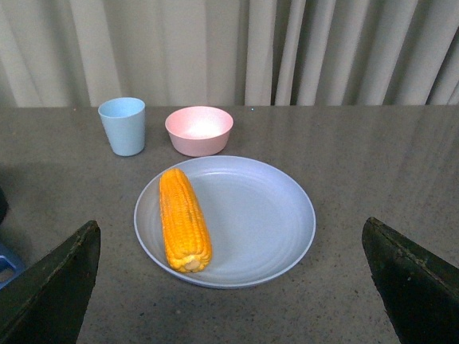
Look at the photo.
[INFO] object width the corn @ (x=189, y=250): 5 cm
